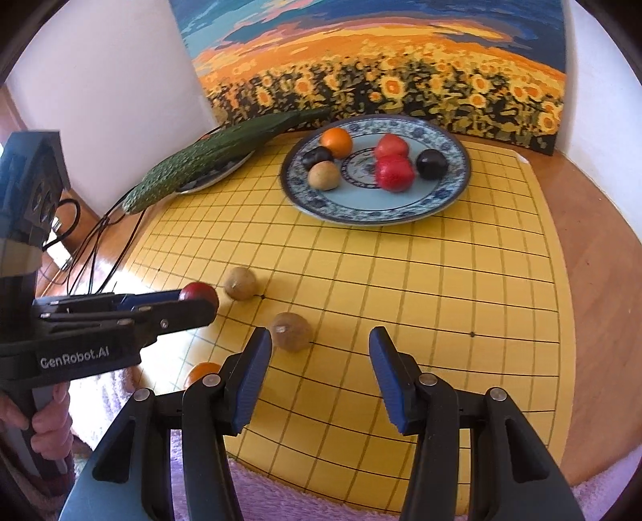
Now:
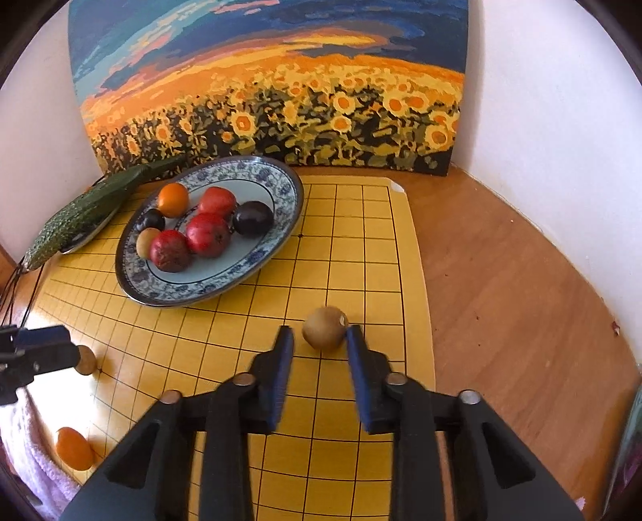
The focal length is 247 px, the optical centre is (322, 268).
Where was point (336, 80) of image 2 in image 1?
[474, 64]
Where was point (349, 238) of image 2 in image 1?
[501, 191]
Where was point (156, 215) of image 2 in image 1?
[326, 152]
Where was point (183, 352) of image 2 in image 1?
[384, 269]
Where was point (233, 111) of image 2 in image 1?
[383, 75]
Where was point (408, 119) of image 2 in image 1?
[527, 105]
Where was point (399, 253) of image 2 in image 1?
[537, 208]
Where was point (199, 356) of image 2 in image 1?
[403, 272]
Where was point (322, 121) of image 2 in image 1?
[463, 96]
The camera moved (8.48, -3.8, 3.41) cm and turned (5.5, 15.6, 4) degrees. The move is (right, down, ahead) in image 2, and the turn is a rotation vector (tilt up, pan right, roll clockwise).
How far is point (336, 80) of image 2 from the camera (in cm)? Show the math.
Same point in image 1: (474, 64)
Lens distortion: too large to triangulate
Estimated depth ≈ 17.6 cm
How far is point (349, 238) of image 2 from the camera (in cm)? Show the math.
Same point in image 1: (501, 191)
Lens distortion: too large to triangulate
Estimated depth ≈ 18.0 cm
